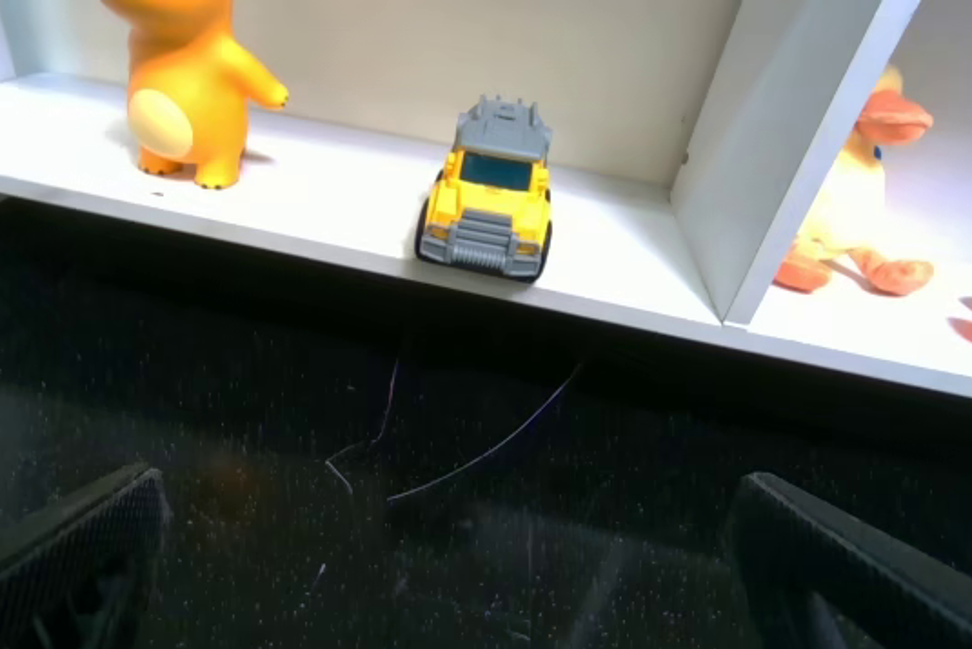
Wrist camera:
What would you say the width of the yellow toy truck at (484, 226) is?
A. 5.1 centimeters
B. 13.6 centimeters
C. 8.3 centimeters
A

